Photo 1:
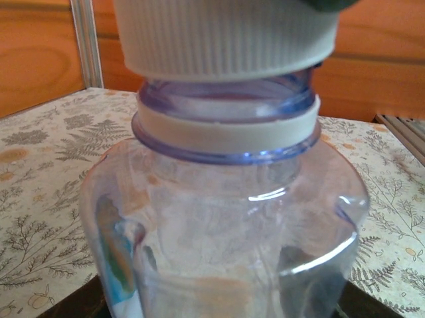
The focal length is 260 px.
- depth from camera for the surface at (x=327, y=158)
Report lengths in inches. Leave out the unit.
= 15.3
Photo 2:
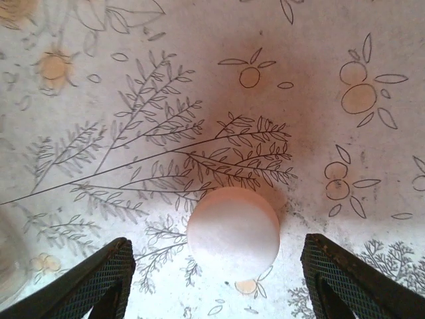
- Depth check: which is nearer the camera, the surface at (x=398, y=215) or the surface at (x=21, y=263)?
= surface at (x=398, y=215)
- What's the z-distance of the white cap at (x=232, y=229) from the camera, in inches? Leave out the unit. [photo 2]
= 3.9
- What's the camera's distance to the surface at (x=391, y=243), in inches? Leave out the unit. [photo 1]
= 9.8
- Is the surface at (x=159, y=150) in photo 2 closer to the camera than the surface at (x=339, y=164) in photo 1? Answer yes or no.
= yes
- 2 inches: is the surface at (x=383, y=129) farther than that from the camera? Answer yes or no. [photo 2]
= yes
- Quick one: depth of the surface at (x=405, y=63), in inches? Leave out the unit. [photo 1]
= 21.3
